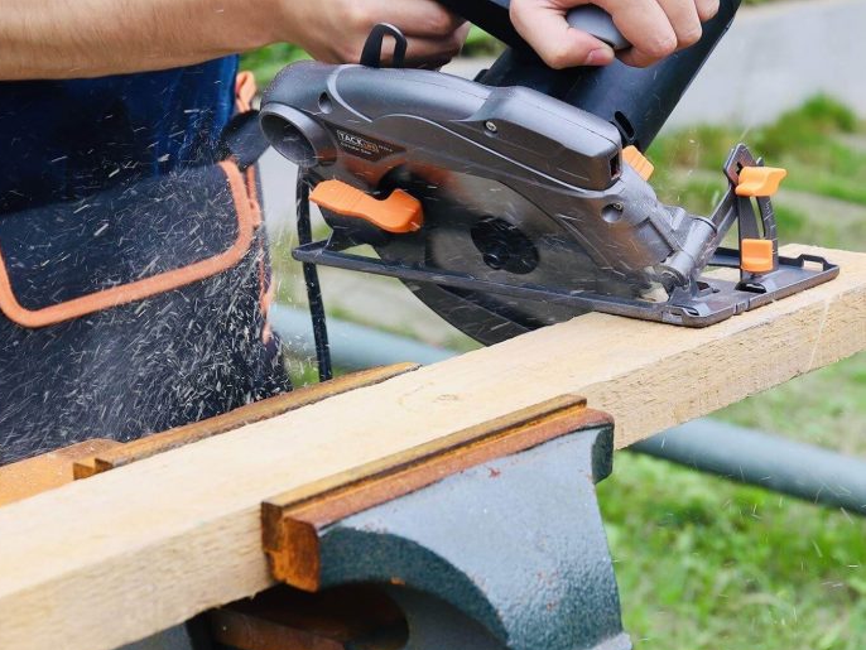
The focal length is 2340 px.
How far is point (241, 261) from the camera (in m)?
1.371
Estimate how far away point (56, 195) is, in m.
1.330
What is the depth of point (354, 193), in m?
1.187
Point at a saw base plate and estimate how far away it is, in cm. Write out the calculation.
Pixel: (577, 303)
Endpoints: (293, 254), (835, 277)
Apparent span = sqrt((835 - 293)^2 + (277 - 254)^2) = 542 px
Real span: about 27.5 cm
Distance from the camera = focal length * real span / apparent span = 2340 * 27.5 / 542 = 118.7 cm
